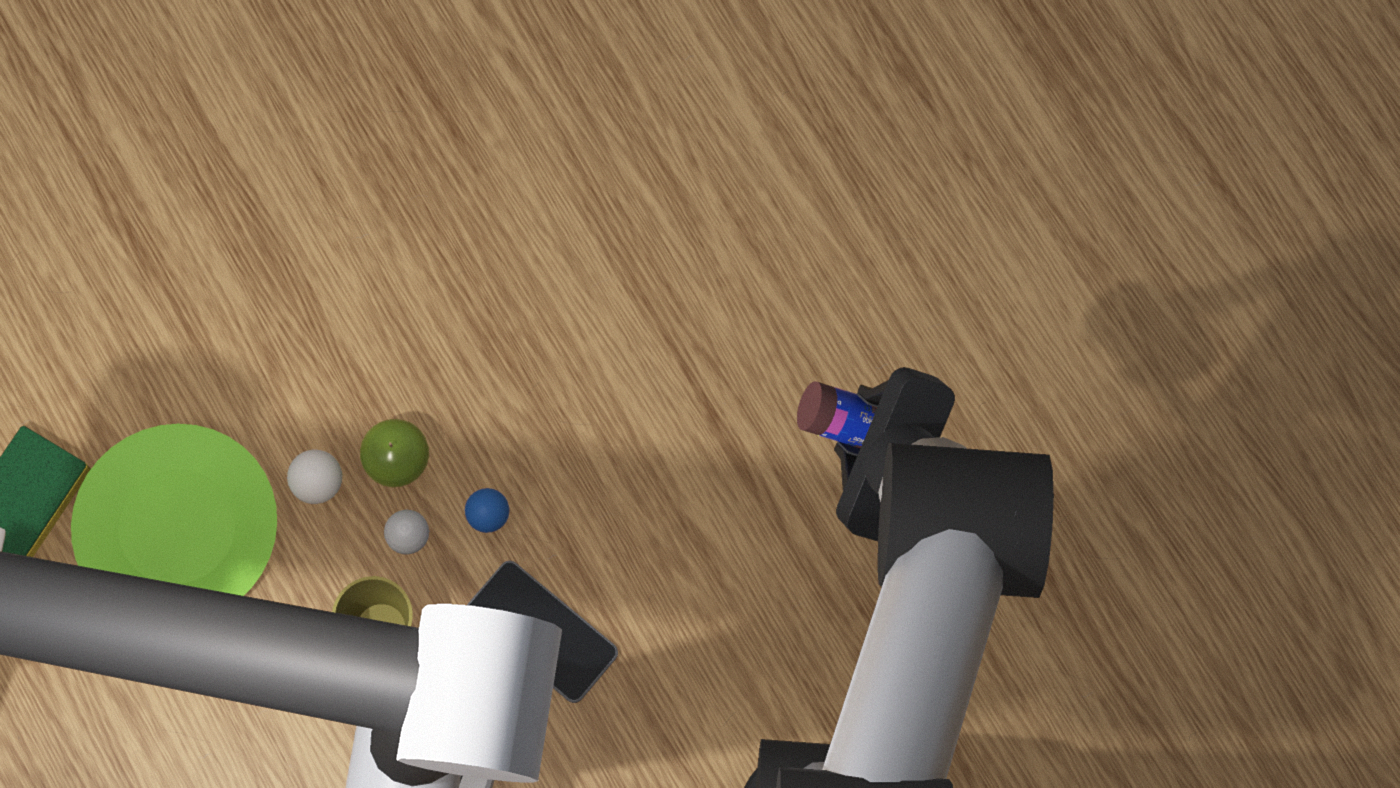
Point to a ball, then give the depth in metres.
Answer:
[314, 476], 2.366 metres

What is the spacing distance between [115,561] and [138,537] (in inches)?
1.24

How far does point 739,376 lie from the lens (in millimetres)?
2450

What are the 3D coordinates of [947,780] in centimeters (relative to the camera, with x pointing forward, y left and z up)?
(173.0, -17.1, -26.8)

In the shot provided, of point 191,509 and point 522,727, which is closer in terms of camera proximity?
point 522,727

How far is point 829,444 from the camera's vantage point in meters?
2.435

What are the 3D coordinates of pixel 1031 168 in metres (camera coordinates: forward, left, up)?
(2.506, -0.332, 0.226)

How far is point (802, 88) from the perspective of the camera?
2523mm

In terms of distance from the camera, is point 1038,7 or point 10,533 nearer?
point 10,533

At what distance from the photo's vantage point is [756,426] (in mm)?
2438

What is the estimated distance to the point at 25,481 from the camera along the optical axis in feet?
7.828

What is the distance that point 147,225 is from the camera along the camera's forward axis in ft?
8.128

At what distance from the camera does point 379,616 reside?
2.383m

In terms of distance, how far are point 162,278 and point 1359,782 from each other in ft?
4.115

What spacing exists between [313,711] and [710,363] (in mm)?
818

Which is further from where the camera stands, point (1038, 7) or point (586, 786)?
point (1038, 7)

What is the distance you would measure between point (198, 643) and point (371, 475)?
2.126ft

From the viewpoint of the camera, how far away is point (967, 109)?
8.269 feet
